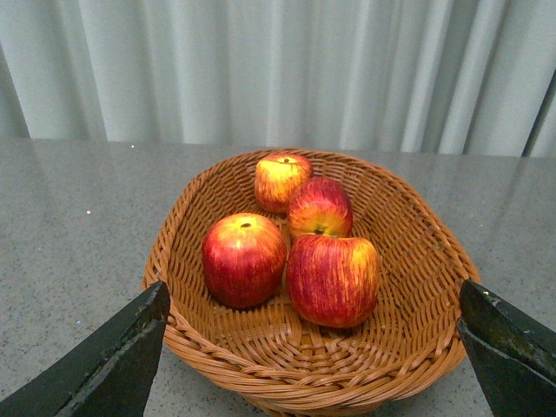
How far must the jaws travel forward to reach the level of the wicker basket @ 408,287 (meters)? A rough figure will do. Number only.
0.14
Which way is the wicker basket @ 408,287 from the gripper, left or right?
right
